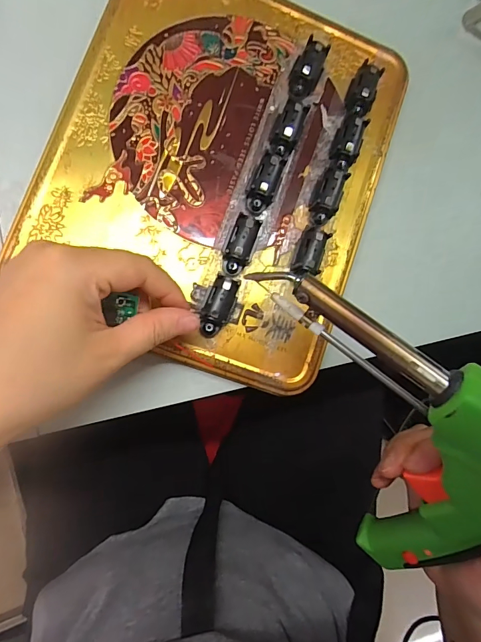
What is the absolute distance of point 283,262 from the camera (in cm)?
23.9

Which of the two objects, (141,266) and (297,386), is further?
(297,386)

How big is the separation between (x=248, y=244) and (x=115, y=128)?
4.04 inches

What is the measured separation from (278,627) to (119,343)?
0.887 feet

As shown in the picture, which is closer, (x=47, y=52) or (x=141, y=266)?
(x=141, y=266)

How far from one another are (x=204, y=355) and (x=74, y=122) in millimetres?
154

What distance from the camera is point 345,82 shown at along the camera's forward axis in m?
0.253

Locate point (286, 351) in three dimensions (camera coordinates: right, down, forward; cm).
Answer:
(2.8, 1.9, 23.7)

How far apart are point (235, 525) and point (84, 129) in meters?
0.340

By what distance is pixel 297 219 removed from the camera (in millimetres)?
242

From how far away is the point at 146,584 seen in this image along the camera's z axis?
1.007ft

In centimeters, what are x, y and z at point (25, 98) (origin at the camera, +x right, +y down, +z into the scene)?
(-13.3, -13.7, 24.4)

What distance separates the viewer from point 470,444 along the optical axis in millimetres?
169

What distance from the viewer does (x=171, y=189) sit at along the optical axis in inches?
9.17

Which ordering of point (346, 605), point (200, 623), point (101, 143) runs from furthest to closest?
point (346, 605)
point (200, 623)
point (101, 143)

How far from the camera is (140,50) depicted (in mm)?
235

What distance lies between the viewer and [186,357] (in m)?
0.229

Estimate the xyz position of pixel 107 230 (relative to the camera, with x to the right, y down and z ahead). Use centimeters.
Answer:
(-7.6, -5.2, 22.7)

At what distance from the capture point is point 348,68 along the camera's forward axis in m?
0.254

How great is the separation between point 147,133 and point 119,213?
1.99 inches

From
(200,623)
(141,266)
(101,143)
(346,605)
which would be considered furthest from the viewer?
(346,605)

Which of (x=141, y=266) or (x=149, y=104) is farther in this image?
(x=149, y=104)

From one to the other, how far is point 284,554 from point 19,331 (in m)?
0.313
